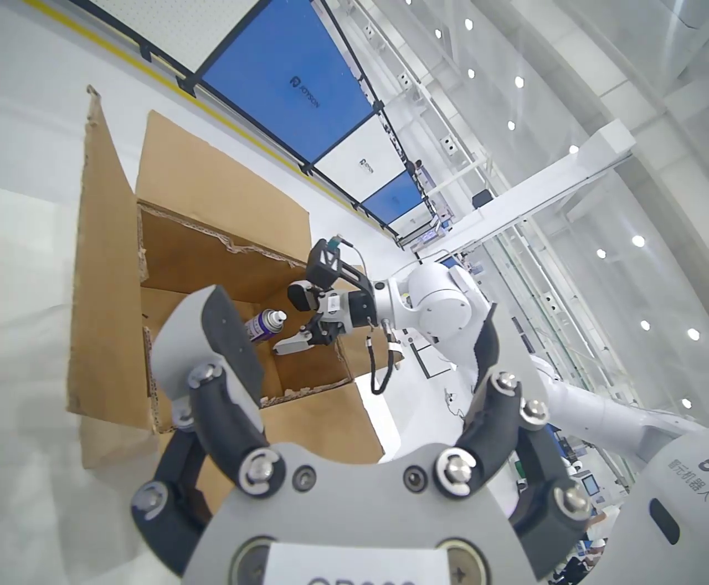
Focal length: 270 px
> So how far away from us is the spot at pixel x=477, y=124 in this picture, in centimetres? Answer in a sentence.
The depth of the spot at pixel x=477, y=124 is 547.4 centimetres.
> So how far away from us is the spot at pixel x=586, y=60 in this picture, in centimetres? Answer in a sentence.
Along the camera's viewing axis, the spot at pixel x=586, y=60 is 348.4 centimetres out.
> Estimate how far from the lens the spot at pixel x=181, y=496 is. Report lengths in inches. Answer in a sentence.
In camera coordinates, the spot at pixel x=181, y=496 has a depth of 2.7 inches.
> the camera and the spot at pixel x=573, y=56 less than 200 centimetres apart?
Nope
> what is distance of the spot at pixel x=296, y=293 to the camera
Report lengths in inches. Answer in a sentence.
The depth of the spot at pixel x=296, y=293 is 17.7 inches.
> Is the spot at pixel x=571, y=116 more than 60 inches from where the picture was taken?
Yep
